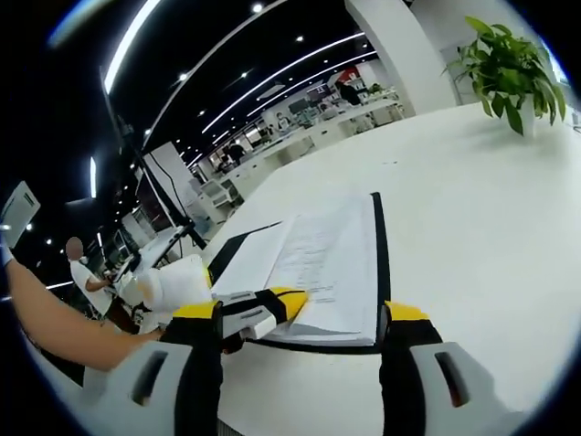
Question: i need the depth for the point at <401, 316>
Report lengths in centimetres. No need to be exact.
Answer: Roughly 11 cm.

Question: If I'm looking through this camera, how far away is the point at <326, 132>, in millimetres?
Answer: It's about 2211 mm away.

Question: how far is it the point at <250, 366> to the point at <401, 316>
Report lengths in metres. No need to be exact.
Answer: About 0.20 m.

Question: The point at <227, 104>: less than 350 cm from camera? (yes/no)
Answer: No

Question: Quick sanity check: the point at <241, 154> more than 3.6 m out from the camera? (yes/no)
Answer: Yes

